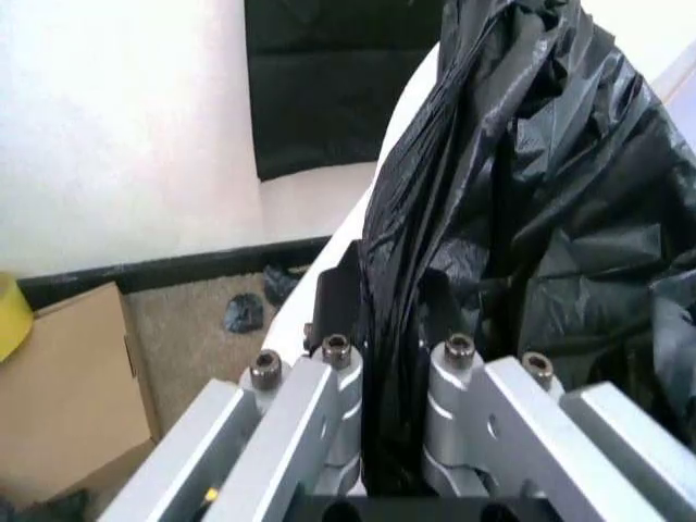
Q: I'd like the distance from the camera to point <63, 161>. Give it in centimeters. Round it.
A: 37 cm
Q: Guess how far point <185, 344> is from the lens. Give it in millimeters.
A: 535 mm
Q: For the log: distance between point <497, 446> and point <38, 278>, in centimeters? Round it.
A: 61 cm
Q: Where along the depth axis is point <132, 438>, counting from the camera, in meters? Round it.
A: 0.42 m
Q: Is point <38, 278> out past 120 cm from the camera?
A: nope
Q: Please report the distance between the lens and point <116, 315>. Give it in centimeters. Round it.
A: 48 cm
